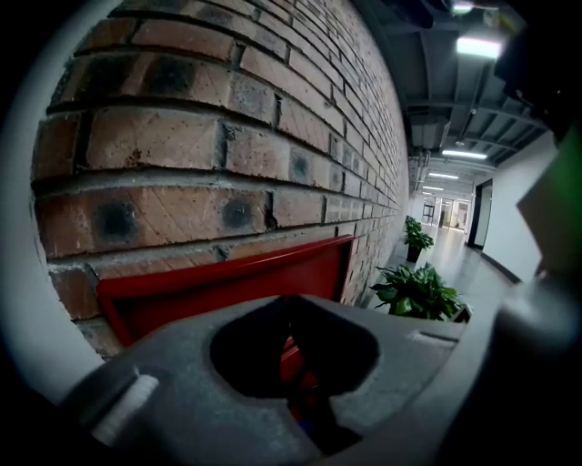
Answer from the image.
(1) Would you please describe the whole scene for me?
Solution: A grey gripper is in the foreground, with a red object just beyond it against a brick wall. To the right, green leafy plants stand along a corridor with a shiny floor and a white wall. Bright strip lights hang from the dark ceiling.
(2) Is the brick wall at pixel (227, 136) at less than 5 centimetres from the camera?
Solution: No.
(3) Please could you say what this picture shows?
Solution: It shows a wide-angle view from a gripper near a red object by a brick wall, with potted plants and a lit corridor to the right.
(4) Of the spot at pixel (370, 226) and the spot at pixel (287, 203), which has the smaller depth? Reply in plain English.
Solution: The spot at pixel (287, 203) is closer to the camera.
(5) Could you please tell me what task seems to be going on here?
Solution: The gripper seems to be reaching toward or handling a red object beside a wall, though the exact task isn't clear.
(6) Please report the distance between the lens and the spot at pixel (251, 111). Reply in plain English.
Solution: It's about 11.7 centimetres away.
